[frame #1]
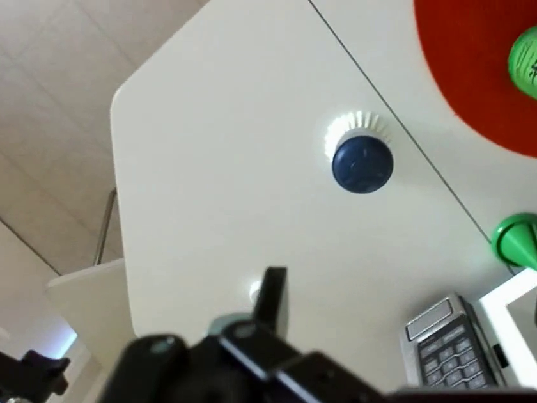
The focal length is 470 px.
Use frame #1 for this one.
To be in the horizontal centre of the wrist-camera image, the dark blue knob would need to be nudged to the left.
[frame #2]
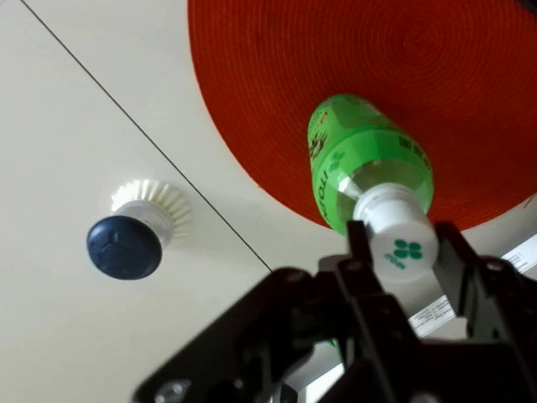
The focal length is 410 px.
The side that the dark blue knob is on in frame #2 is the left.
